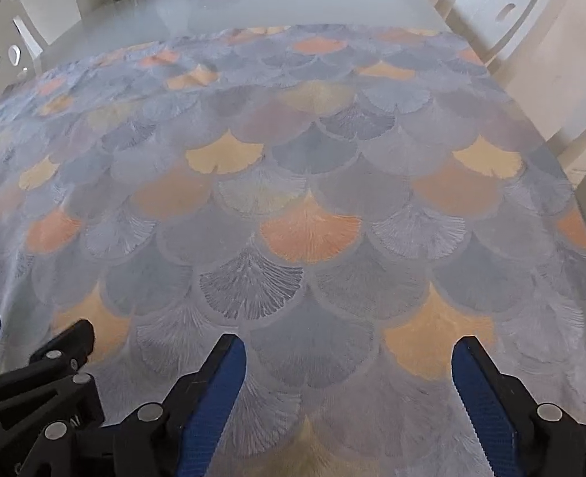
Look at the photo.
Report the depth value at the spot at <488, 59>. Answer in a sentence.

From the viewpoint of this photo, the spot at <488, 59> is 42.8 cm away.

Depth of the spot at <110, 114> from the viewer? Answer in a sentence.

In camera coordinates, the spot at <110, 114> has a depth of 30.1 cm.

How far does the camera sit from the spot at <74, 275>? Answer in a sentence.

The distance from the camera to the spot at <74, 275> comes out to 19.6 cm.

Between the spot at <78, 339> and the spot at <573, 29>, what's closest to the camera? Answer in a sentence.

Between the spot at <573, 29> and the spot at <78, 339>, the nearer to the camera turns out to be the spot at <78, 339>.

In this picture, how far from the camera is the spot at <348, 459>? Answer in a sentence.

From where the picture was taken, the spot at <348, 459> is about 12.8 cm away.

